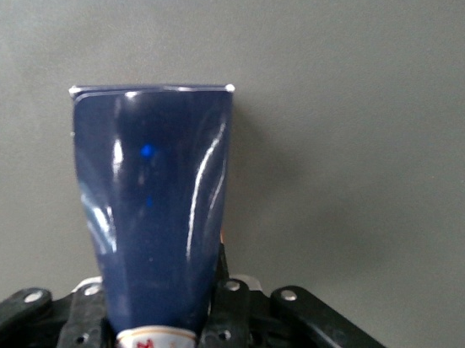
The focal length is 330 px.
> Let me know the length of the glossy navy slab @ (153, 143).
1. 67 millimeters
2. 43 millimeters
1. 67 millimeters
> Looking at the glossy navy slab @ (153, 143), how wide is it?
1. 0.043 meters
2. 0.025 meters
1. 0.043 meters
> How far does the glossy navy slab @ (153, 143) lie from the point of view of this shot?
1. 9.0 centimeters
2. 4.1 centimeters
1. 9.0 centimeters
